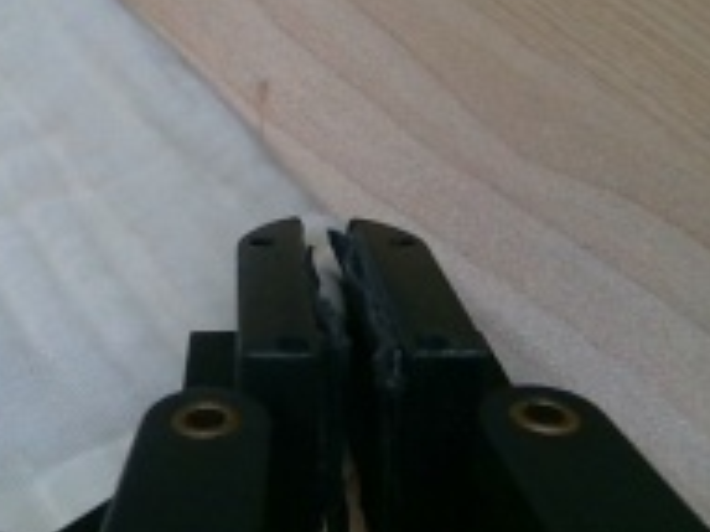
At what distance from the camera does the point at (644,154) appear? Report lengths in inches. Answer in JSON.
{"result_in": 5.0}
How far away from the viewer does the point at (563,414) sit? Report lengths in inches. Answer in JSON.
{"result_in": 2.8}
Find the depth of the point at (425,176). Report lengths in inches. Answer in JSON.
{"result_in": 4.9}
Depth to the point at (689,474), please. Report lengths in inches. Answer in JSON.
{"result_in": 4.4}
